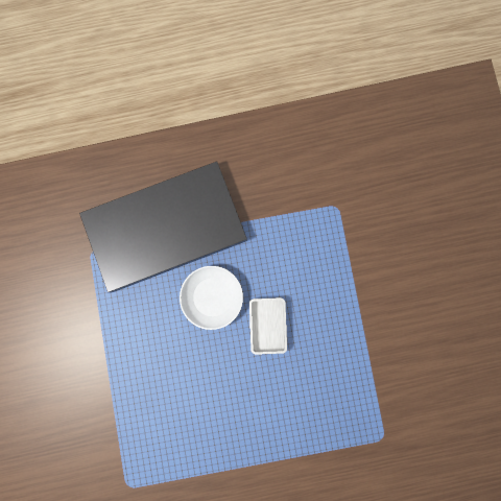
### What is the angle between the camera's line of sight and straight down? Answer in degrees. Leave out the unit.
5

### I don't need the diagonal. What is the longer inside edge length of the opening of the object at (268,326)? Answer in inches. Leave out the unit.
3

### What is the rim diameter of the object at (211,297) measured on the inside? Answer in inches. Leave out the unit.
3

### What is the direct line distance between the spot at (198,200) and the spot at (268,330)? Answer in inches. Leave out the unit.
8

